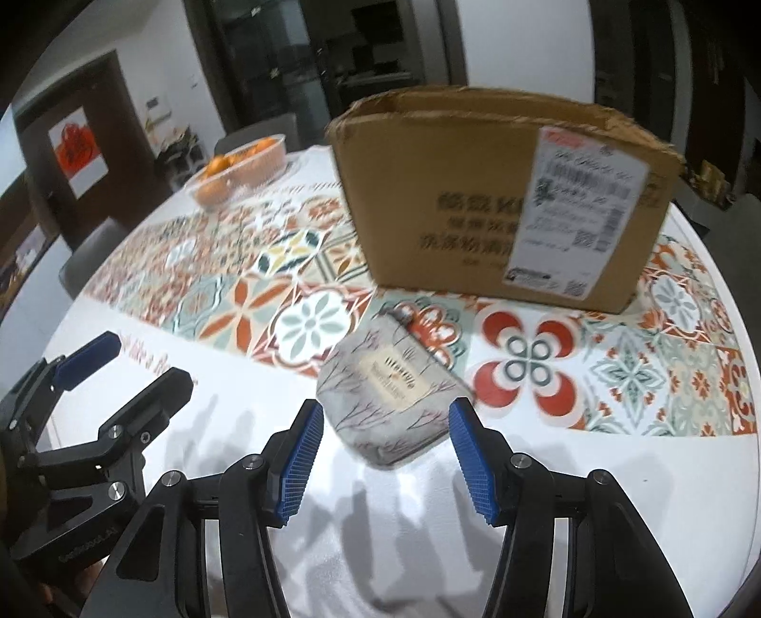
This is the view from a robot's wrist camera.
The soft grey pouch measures 3.5in across.
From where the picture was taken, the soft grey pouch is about 7.0in away.
